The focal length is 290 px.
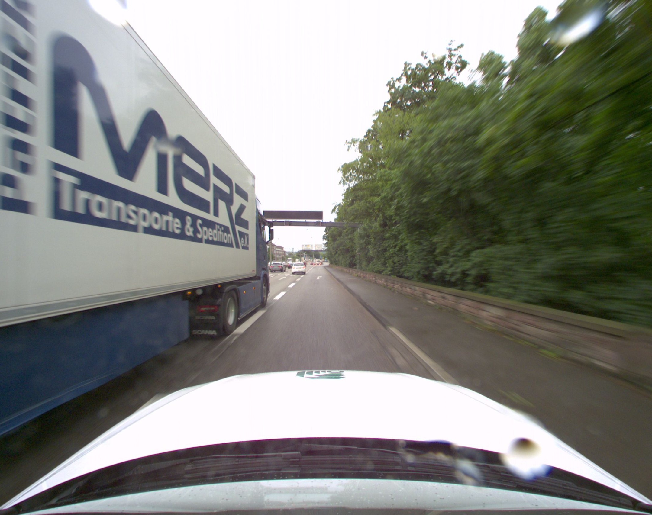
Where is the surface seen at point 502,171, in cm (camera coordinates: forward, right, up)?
(623, 365, 175)

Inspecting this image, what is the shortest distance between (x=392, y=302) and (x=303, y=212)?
22625 millimetres

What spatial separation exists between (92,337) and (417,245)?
12485 millimetres

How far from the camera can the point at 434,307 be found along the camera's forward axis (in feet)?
29.4

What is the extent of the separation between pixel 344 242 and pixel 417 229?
95.0 feet

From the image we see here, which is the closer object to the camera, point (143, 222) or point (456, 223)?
point (143, 222)

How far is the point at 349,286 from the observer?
17371 millimetres

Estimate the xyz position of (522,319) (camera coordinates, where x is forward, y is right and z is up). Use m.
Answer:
(5.26, 3.43, -1.08)

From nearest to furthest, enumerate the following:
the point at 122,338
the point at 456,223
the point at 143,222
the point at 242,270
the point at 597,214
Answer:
the point at 122,338, the point at 143,222, the point at 597,214, the point at 242,270, the point at 456,223

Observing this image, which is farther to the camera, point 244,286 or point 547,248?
point 244,286

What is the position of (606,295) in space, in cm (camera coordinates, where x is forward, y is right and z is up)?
(412, 380, -51)

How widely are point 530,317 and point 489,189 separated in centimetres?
288

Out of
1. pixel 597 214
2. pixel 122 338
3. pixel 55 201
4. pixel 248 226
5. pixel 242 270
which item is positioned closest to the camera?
pixel 55 201

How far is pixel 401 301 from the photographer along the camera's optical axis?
1050cm

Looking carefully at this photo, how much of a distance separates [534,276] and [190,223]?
20.3 feet

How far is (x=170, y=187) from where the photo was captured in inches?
147

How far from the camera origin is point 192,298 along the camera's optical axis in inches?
191

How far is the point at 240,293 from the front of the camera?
7017 millimetres

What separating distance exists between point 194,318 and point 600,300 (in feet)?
21.1

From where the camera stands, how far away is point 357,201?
19.2 meters

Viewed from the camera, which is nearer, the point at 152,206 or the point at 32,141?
the point at 32,141

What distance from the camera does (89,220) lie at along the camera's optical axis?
8.04ft

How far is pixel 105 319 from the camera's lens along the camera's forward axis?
2551mm
